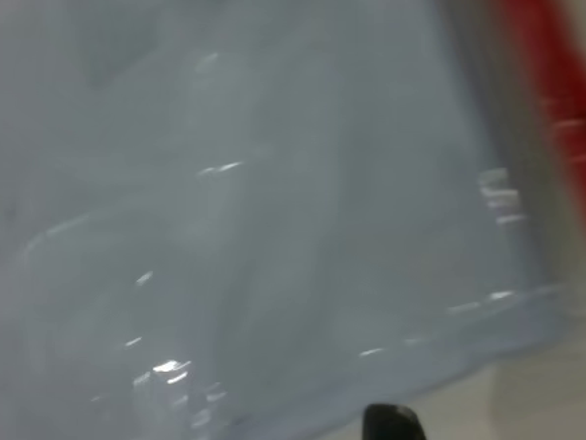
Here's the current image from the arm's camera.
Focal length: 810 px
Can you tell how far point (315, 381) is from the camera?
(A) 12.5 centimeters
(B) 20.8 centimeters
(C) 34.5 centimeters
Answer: B
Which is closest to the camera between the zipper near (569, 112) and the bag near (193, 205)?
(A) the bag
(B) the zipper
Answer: B
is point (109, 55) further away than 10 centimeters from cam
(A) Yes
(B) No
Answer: A
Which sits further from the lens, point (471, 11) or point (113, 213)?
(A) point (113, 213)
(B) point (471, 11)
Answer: A
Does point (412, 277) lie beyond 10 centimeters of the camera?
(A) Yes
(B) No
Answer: A
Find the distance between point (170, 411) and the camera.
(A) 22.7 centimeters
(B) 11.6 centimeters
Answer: A
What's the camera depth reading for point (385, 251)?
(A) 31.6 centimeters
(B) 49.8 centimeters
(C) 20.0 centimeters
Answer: C
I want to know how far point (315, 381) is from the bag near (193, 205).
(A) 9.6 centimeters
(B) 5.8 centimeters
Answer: B
